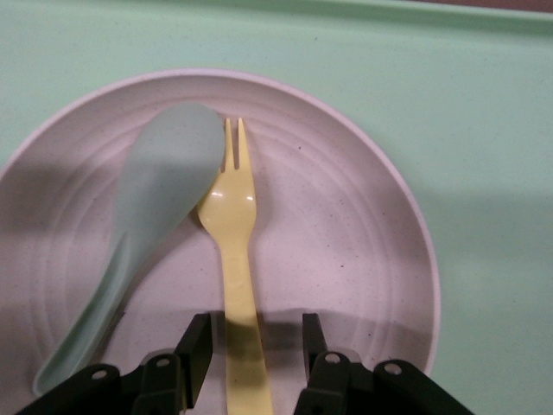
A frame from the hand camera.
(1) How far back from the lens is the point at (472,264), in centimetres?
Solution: 16.2 cm
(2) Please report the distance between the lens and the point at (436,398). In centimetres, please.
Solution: 9.4 cm
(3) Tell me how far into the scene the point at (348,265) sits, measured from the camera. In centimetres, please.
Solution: 15.9 cm
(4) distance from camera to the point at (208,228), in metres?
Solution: 0.142 m
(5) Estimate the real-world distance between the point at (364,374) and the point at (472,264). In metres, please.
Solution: 0.087 m
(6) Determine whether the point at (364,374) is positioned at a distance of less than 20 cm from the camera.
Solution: yes
